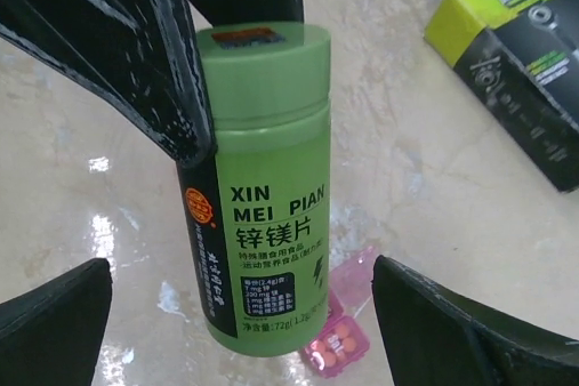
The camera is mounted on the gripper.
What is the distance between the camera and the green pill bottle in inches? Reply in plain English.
Along the camera's viewing axis, the green pill bottle is 5.0 inches out.
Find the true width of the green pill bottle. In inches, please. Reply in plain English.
The green pill bottle measures 1.7 inches across.
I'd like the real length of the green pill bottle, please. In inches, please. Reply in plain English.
The longest visible dimension of the green pill bottle is 4.3 inches.
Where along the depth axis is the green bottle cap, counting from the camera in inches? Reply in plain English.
From where the picture was taken, the green bottle cap is about 4.3 inches away.
